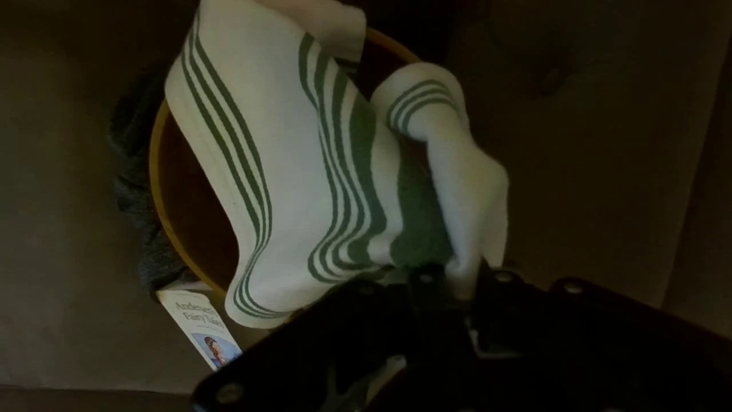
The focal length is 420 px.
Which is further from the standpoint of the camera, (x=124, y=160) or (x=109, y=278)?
(x=109, y=278)

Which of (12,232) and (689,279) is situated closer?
(689,279)

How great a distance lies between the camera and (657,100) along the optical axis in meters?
0.285

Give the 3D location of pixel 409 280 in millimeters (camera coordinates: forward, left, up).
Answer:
(129, -13, -22)

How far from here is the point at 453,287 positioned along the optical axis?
13.6 centimetres

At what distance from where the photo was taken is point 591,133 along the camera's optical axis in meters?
0.311

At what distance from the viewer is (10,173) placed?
0.518 m

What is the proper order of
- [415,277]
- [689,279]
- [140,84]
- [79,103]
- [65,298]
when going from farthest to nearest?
[65,298], [79,103], [140,84], [689,279], [415,277]

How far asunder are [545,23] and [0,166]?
24.82 inches

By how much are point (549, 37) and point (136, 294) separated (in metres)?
0.553

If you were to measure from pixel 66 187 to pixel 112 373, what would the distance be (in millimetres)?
266

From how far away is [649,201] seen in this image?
293 millimetres

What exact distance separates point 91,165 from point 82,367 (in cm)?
28.9

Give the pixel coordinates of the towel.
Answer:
(281, 131)

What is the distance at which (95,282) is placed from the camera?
1.784 ft

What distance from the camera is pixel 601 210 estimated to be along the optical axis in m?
0.308

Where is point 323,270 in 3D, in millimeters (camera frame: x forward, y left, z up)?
(157, 17, -23)

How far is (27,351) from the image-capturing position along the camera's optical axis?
57.7cm
